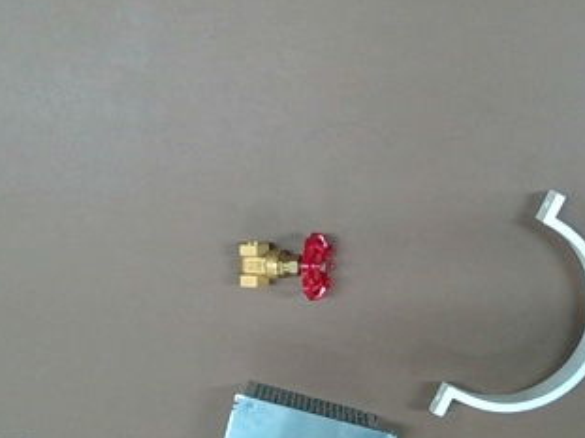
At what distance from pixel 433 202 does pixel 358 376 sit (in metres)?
0.15

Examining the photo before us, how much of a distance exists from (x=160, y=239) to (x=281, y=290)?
107 mm

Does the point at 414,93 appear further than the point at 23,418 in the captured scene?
No

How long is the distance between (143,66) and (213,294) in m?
0.19

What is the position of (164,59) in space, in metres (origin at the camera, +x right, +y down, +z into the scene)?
(-0.102, -0.128, 0.584)

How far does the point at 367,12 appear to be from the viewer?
0.57 metres

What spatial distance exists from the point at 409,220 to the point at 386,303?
0.07 metres

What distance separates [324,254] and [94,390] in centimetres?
22.9

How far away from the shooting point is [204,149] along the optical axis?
58.9 cm

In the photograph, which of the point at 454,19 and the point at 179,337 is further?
the point at 179,337

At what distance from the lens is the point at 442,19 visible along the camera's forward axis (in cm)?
56.8

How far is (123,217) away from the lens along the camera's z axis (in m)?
0.60

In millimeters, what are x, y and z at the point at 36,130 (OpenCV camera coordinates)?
(-209, -72, 595)

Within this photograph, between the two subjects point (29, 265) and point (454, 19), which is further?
point (29, 265)

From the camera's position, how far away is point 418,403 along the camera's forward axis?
0.60m

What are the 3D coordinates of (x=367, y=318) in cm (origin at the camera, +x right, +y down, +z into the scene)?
(6.1, 8.1, 59.4)

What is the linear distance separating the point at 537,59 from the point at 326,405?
12.73 inches

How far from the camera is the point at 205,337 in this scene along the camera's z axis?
0.60 meters

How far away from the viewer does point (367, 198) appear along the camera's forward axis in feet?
1.92

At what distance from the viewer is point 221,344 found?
60.3cm

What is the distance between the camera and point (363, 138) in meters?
0.58
